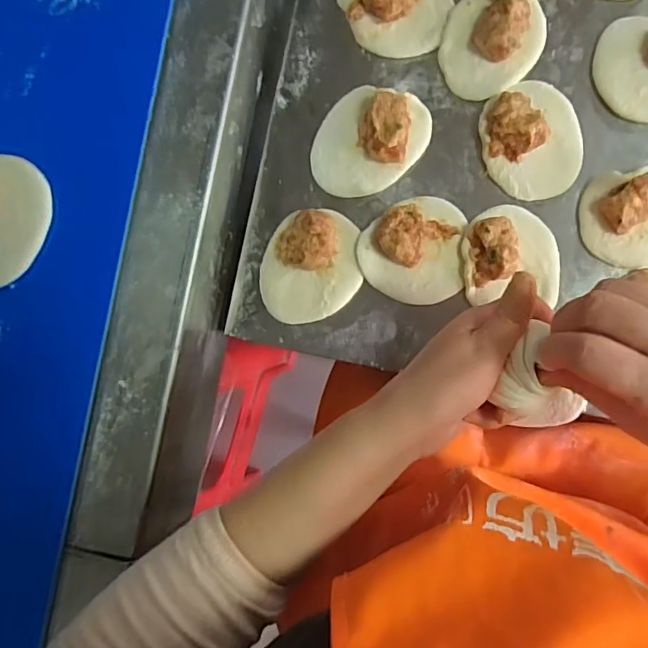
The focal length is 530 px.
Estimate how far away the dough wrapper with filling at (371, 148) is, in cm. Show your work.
Opposite edges: (313, 141), (430, 141)
Real span ≈ 9.7 cm
Span in the image = 430 − 313 = 117 px
Distance = focal length × real span ÷ span in the image = 530 × 9.7 ÷ 117 = 43.9 cm
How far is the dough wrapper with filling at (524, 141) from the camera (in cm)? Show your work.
Opposite edges: (530, 80), (530, 202)
Real span ≈ 10.0 cm
Span in the image = 202 − 80 = 122 px
Distance = focal length × real span ÷ span in the image = 530 × 10.0 ÷ 122 = 43.4 cm
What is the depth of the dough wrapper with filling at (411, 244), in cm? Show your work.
Opposite edges: (356, 253), (459, 253)
Real span ≈ 8.4 cm
Span in the image = 459 − 356 = 103 px
Distance = focal length × real span ÷ span in the image = 530 × 8.4 ÷ 103 = 43.2 cm
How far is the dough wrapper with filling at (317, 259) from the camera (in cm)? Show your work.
Opposite edges: (310, 209), (310, 323)
Real span ≈ 9.4 cm
Span in the image = 323 − 209 = 114 px
Distance = focal length × real span ÷ span in the image = 530 × 9.4 ÷ 114 = 43.7 cm
